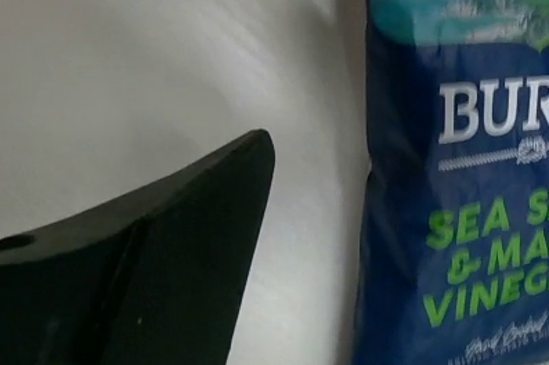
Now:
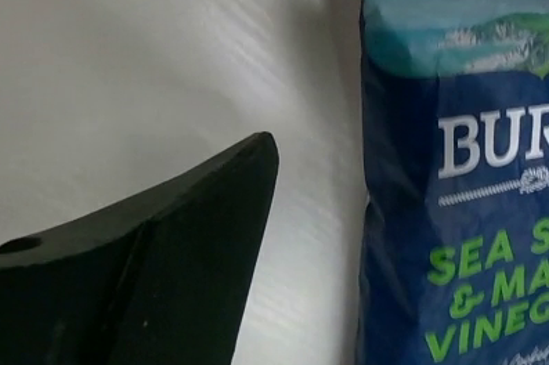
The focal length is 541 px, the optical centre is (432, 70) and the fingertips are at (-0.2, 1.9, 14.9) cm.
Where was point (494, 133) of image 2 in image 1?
[493, 102]
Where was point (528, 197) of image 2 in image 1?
[525, 167]
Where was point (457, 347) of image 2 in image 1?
[453, 313]
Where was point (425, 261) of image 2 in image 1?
[424, 225]
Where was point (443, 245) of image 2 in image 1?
[442, 209]
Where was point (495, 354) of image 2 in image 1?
[491, 322]
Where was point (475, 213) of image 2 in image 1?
[473, 179]
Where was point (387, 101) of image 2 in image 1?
[391, 69]
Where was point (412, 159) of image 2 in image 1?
[413, 124]
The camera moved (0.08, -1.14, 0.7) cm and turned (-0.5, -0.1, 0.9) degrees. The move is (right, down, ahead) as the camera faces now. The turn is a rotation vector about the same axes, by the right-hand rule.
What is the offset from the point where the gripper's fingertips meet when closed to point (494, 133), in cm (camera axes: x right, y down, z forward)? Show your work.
In image 1: (493, 102)
Lens distortion: small
With the camera's turn undone = (493, 102) rotated by (0.5, 0.1, -0.9) degrees = (494, 96)
Shift in y = 96 − 133 = -37 px
Pixels from centre = 96 − 70 = 26 px
Depth = (focal length × move down − pixels from centre × move ahead) / shift = (541 × (-1.14) − 26 × 0.7) / (-37) = (-616.74 − 18.2) / (-37) = -634.94 / (-37) = 17.2 cm
Right of the camera = (x − centre x) × depth / focal length = (494 − 432) × 17.2 / 541 = 2.0 cm
Down from the camera = (y − centre y) × depth / focal length = (133 − 70) × 17.2 / 541 = 2.0 cm
Offset = (right, down, depth) − fingertips = (2.0, 2.0, 17.2) − (-0.2, 1.9, 14.9) = (2.2, 0.1, 2.3) cm
If I closed now, would that point be between the fingertips? maybe
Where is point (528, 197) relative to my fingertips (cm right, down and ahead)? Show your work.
In image 1: (525, 167)
Lens distortion: small
With the camera's turn undone = (525, 167) rotated by (0.5, 0.1, -0.9) degrees = (527, 161)
Shift in y = 161 − 197 = -36 px
Pixels from centre = 161 − 70 = 91 px
Depth = (focal length × move down − pixels from centre × move ahead) / shift = (541 × (-1.14) − 91 × 0.7) / (-36) = (-616.74 − 63.7) / (-36) = -680.44 / (-36) = 18.9 cm
Right of the camera = (x − centre x) × depth / focal length = (528 − 432) × 18.9 / 541 = 3.4 cm
Down from the camera = (y − centre y) × depth / focal length = (197 − 70) × 18.9 / 541 = 4.4 cm
Offset = (right, down, depth) − fingertips = (3.4, 4.4, 18.9) − (-0.2, 1.9, 14.9) = (3.6, 2.5, 4.0) cm
If I closed now, would that point be between the fingertips? no
